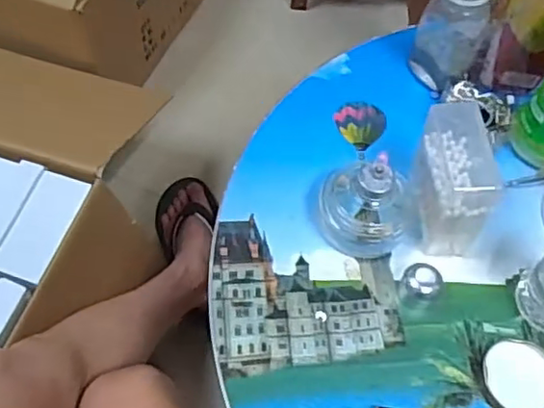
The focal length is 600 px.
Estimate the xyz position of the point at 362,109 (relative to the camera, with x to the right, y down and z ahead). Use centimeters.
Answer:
(8.6, -9.3, 58.2)

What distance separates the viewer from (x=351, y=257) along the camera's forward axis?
0.503 metres

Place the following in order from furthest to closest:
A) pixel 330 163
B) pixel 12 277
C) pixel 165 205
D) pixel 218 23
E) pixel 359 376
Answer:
pixel 218 23
pixel 165 205
pixel 12 277
pixel 330 163
pixel 359 376

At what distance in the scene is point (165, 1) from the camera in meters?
1.162

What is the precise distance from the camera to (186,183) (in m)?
1.060

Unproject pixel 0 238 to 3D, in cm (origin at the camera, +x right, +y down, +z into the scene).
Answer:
(-31.6, 3.9, 68.9)

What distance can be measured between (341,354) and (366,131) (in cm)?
20.9

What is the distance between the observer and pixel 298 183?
53.7cm

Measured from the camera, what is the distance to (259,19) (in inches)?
52.92

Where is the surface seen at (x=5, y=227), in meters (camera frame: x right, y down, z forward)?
(-0.313, 0.027, 0.694)

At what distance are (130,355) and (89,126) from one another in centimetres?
44.5

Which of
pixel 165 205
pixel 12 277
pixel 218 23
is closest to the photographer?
pixel 12 277

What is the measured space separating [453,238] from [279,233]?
0.142 meters

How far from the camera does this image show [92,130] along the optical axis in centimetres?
101.1

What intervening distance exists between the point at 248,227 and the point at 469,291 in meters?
0.181

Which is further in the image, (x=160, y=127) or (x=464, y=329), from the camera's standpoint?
(x=160, y=127)

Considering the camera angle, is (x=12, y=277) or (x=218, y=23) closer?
(x=12, y=277)

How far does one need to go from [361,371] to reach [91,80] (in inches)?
28.82

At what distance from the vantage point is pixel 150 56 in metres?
1.167

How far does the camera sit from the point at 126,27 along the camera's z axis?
1.031 m

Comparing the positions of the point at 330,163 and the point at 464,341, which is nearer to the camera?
the point at 464,341

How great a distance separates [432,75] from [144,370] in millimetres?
404

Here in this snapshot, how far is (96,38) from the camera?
3.075ft
